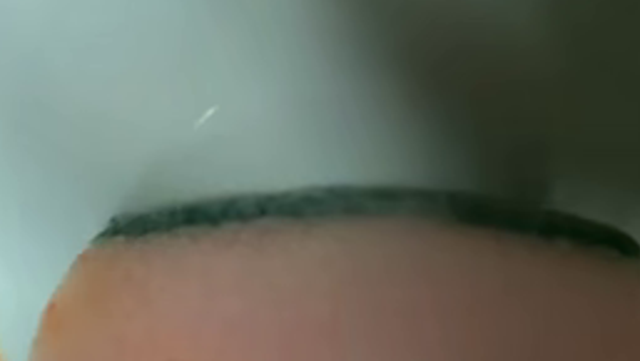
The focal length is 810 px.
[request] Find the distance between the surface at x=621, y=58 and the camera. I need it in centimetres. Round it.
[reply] 8
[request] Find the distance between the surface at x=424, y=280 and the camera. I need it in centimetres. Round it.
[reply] 7
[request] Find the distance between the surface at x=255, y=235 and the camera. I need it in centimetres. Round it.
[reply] 8
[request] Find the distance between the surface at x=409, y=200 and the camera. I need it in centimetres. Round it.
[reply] 8
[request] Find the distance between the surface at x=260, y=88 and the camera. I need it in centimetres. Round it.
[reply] 8
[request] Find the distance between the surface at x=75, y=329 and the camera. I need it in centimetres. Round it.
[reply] 8
